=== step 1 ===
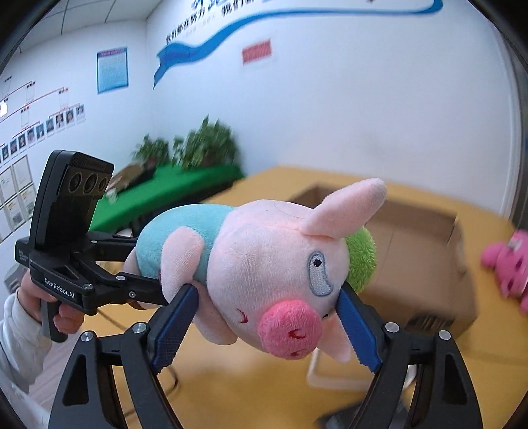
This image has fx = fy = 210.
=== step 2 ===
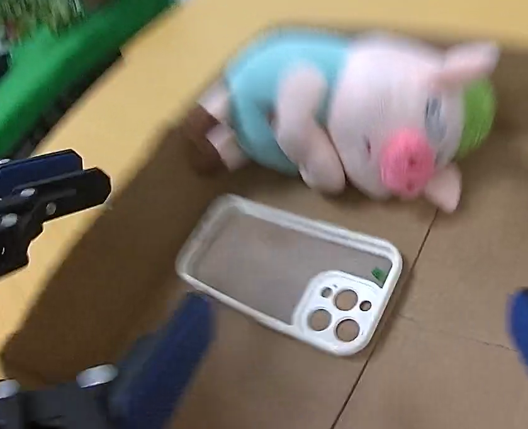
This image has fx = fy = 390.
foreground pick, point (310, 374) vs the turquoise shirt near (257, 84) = point (310, 374)
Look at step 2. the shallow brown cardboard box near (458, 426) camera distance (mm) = 159
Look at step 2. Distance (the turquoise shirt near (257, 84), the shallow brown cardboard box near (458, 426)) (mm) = 233
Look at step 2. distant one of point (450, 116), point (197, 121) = point (197, 121)
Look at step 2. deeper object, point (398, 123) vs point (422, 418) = point (398, 123)
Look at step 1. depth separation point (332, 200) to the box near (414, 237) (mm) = 344
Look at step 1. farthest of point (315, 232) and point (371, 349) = point (315, 232)
